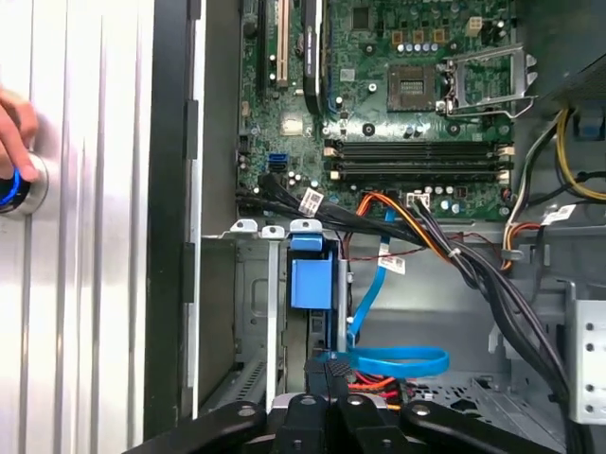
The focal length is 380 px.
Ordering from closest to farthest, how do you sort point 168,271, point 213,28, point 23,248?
point 168,271
point 213,28
point 23,248

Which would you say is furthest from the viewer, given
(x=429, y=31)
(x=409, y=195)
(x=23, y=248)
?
(x=23, y=248)

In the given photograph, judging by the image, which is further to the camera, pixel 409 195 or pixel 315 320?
pixel 409 195

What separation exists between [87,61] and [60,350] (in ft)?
0.995

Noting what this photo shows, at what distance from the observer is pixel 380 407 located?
11.7cm

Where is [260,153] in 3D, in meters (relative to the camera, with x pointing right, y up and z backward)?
(-0.037, 0.072, -0.349)

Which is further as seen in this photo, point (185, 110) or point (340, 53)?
point (340, 53)

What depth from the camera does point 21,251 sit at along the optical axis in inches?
15.44

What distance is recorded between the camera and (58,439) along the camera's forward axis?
0.383 meters

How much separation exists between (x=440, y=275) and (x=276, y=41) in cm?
26.5

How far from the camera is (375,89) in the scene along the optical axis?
340mm

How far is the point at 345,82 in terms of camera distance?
1.130 ft

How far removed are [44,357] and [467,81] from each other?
496 mm

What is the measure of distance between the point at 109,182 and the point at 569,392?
41.5 cm

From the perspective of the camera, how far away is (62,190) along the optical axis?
390mm

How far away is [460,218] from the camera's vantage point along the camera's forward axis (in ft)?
1.087

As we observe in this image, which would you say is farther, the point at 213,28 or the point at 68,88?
the point at 68,88

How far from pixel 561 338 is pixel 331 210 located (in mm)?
234

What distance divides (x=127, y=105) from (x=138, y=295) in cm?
19.6

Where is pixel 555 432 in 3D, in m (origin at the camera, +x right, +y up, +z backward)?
(0.173, -0.137, -0.253)

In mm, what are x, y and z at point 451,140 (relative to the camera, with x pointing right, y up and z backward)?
(134, 81, -333)

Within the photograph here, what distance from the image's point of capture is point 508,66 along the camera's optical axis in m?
0.328

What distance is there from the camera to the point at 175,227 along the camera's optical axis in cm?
19.3
